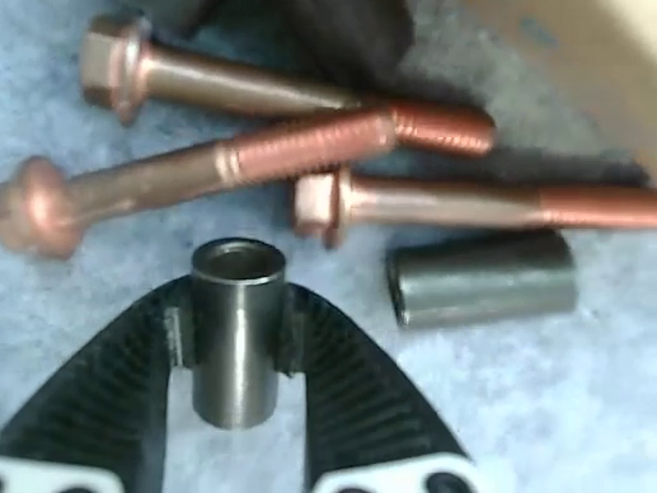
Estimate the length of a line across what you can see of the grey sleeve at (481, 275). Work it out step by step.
Real span ≈ 1.8 cm
Opposite edges: (476, 236), (487, 321)
Apparent span = sqrt((487 - 476)^2 + (321 - 236)^2) = 86 px
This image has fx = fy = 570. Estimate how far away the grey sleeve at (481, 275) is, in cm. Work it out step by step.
Depth = focal length * real span / apparent span = 570 * 1.8 / 86 = 11.9 cm
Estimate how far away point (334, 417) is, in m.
0.087
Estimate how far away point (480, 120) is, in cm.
11.1
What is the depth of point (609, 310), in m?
0.131
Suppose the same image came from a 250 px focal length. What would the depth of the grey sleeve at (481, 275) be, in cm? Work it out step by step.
Depth = focal length * real span / apparent span = 250 * 1.8 / 86 = 5.2 cm
